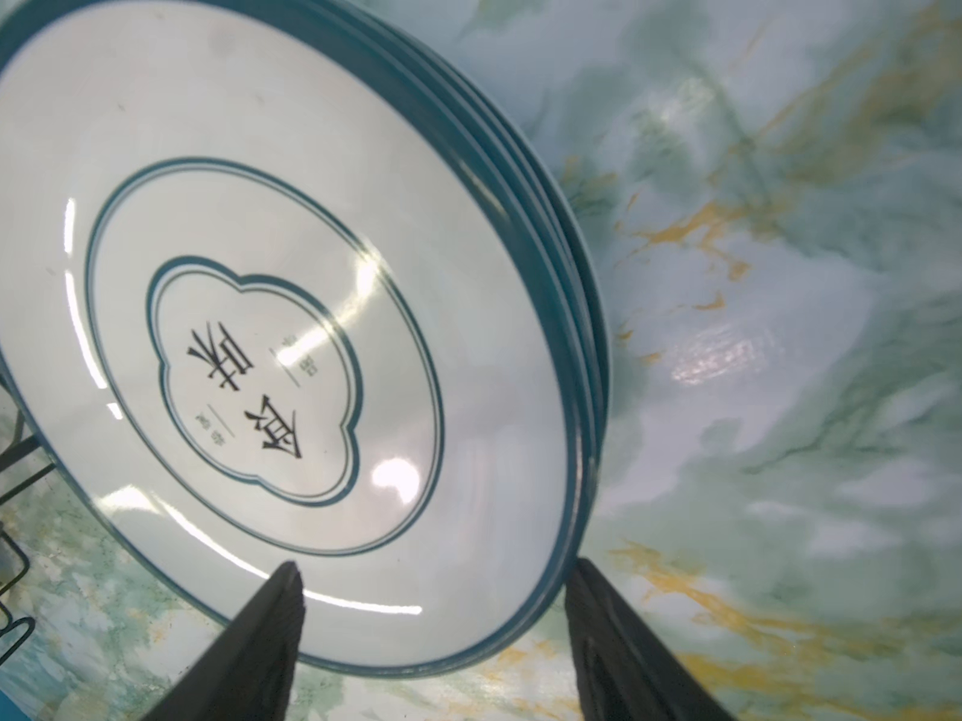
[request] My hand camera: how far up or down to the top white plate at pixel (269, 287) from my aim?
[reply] Up 0.056 metres.
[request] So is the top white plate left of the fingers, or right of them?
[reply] Left.
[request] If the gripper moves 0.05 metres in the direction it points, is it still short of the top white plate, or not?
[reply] No.
